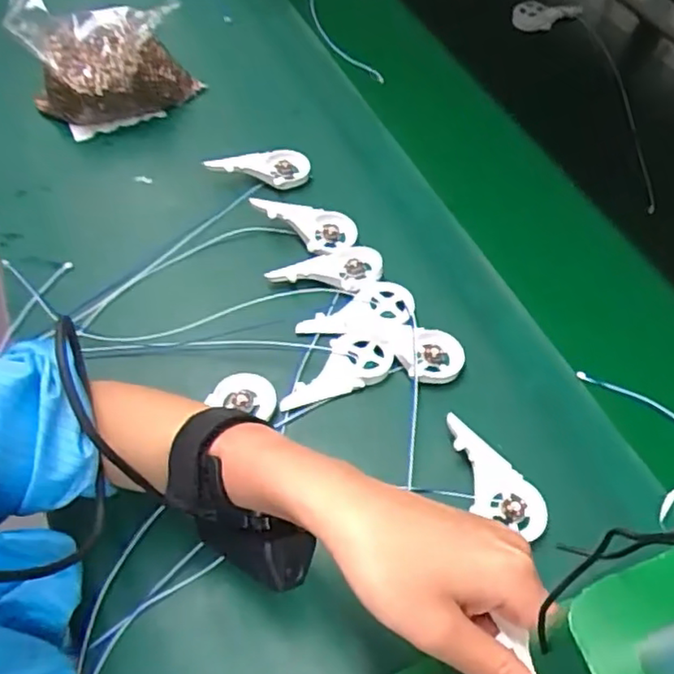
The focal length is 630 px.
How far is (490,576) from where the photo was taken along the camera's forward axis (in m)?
0.240

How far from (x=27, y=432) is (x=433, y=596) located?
0.683 feet

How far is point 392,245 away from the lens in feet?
1.983

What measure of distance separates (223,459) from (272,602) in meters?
0.142

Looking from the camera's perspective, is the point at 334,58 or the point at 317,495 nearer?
the point at 317,495

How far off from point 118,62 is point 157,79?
4.2 centimetres

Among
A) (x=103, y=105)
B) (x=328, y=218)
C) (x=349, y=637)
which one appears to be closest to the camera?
(x=349, y=637)

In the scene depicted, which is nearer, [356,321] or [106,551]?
[106,551]

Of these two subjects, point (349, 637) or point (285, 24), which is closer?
point (349, 637)

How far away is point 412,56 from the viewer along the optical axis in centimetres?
90.7

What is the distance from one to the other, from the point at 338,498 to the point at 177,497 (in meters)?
0.090

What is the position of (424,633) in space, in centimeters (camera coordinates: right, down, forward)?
(3.3, 11.3, 24.0)

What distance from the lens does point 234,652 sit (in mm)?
382

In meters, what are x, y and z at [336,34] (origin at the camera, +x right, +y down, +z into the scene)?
(0.000, -0.433, 0.914)

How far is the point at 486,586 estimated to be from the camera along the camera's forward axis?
0.784ft

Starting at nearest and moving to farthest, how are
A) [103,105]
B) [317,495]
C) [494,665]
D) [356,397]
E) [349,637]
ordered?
[494,665] < [317,495] < [349,637] < [356,397] < [103,105]

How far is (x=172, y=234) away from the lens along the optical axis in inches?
23.41

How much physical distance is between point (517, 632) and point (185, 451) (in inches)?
6.73

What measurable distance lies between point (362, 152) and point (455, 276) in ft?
0.594

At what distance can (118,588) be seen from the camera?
0.399 meters

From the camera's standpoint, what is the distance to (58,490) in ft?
1.086

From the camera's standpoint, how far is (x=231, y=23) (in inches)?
30.32

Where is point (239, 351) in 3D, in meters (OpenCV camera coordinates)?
(-0.075, 0.011, 0.493)
